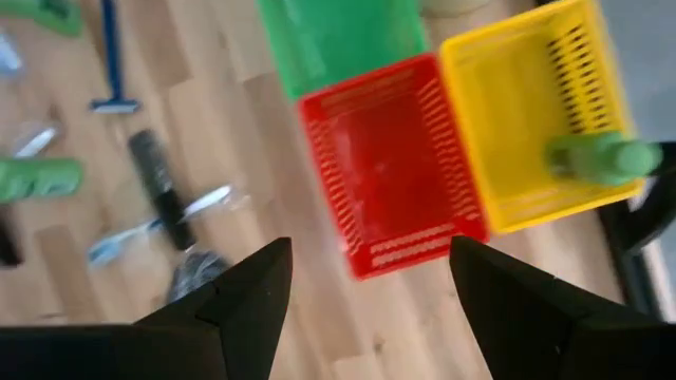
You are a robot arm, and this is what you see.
> Is the yellow basket at column 518, row 116 less than 20 inches from the camera? Write 1 for yes and 0 for no.
1
> The spot at pixel column 107, row 87 is how far from the camera?
approx. 13.3 inches
> The green bottle at column 602, row 157 and the red basket at column 391, row 164: which one is nearer to the camera?
the green bottle
> Quick one: depth of the spot at pixel column 22, row 177?
approx. 11.6 inches
> How far would I have to move to get from the yellow basket at column 518, row 116 to the green bottle at column 602, row 157 in a straight line?
approx. 3.6 inches
> Is the spot at pixel column 383, row 252 or is the spot at pixel column 511, row 330 the farther one from the camera?
the spot at pixel column 383, row 252
> Estimate the true distance between the spot at pixel column 107, row 87 and the red basket at column 391, row 164.
approx. 11.5 inches
> So is the spot at pixel column 292, row 176 further from the camera than 20 inches, would you say? Write 1 for yes and 0 for no.
0
